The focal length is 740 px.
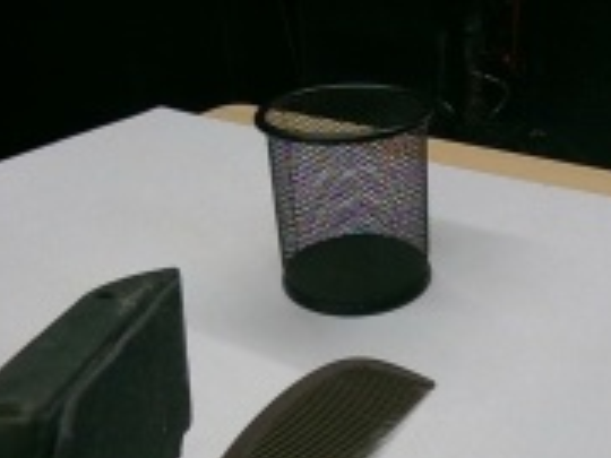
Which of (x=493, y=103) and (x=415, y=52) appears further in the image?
(x=493, y=103)

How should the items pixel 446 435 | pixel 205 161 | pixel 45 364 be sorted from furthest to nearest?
pixel 205 161 > pixel 446 435 > pixel 45 364

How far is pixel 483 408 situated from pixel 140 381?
0.24 metres

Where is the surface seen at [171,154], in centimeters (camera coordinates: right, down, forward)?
(-10.6, -6.0, 62.4)

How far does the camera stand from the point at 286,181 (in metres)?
0.36

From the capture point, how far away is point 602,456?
0.27 meters

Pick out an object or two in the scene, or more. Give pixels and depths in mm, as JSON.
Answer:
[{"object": "cup", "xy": [347, 198], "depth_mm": 351}]

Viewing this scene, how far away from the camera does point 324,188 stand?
1.149ft

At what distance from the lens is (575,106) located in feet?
6.16

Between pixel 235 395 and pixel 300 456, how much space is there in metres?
0.06

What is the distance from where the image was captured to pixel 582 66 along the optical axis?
5.923 ft

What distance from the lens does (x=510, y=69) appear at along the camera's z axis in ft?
6.89

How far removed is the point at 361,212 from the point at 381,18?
1.45 m

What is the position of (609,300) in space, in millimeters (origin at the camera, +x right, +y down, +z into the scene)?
(158, 37, 367)

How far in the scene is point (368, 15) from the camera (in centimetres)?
171.5

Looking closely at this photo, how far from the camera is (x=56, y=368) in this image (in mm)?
74

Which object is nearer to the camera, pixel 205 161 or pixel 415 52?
pixel 205 161

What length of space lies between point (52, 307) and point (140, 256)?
0.06 meters
